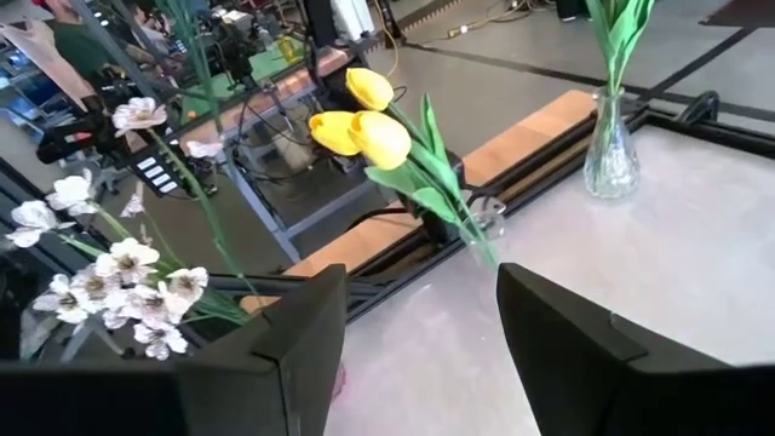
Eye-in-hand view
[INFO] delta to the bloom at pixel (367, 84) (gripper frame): 2.8 centimeters to the left; 4.1 centimeters up; 27.8 centimeters forward
